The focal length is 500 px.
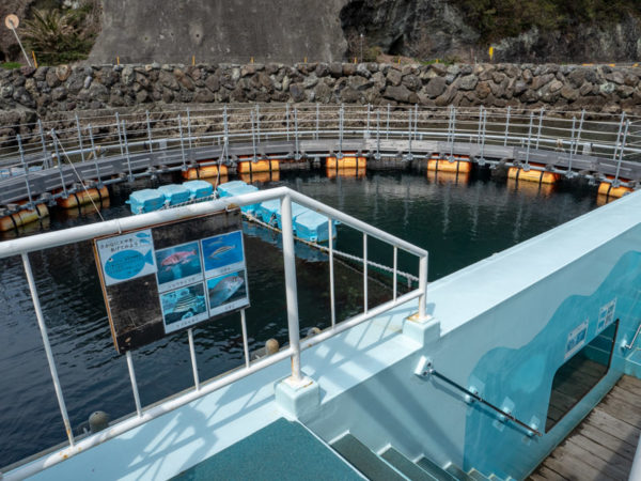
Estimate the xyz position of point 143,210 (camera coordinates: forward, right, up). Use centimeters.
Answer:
(1041, -370, 64)

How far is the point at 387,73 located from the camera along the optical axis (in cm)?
2295

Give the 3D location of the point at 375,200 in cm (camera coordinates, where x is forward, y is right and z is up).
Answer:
(1187, 131, 96)

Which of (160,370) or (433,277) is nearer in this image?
(160,370)

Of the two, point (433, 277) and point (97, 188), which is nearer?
point (433, 277)

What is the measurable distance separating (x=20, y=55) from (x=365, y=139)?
22.1 metres

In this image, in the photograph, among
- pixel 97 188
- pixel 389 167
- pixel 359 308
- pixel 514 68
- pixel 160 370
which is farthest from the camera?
pixel 514 68

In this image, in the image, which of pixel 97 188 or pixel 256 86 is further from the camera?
pixel 256 86

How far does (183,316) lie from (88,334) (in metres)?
4.66

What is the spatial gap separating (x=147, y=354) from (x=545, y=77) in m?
23.1

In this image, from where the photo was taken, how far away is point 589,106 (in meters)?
23.0

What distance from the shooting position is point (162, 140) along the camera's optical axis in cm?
1354

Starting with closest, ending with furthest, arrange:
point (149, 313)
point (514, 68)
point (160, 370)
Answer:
point (149, 313) → point (160, 370) → point (514, 68)

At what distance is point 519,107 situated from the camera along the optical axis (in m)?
23.2

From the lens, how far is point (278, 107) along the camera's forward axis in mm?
20203

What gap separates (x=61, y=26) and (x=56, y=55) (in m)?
1.46

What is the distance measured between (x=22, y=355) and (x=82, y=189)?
648 cm

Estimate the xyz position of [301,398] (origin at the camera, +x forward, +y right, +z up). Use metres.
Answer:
(2.48, -0.09, -0.79)

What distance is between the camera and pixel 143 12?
24.6 m

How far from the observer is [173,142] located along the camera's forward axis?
18.1m

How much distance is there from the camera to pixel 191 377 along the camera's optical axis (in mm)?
5359

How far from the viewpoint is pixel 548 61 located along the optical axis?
1355 inches

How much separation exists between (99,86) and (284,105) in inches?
303
